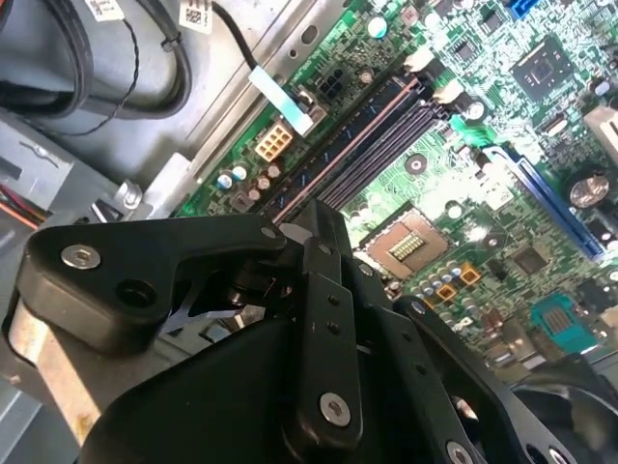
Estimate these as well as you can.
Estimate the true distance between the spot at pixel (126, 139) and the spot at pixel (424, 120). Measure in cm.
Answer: My estimate is 16.4 cm.
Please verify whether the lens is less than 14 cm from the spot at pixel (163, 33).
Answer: No.
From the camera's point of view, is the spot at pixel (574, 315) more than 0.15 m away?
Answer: Yes.
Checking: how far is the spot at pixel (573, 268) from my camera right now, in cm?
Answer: Estimated at 24.5 cm.
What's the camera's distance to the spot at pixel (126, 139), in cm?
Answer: I'd estimate 21.6 cm.
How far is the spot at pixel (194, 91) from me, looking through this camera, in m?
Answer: Looks like 0.202 m.
